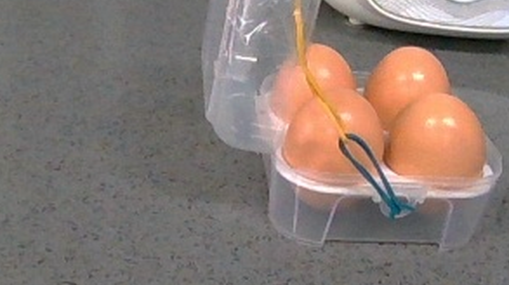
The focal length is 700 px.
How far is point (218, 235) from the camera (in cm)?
30.8
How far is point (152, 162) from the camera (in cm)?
35.6
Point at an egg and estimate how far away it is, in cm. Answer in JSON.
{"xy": [436, 139], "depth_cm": 28.6}
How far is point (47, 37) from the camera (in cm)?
49.1
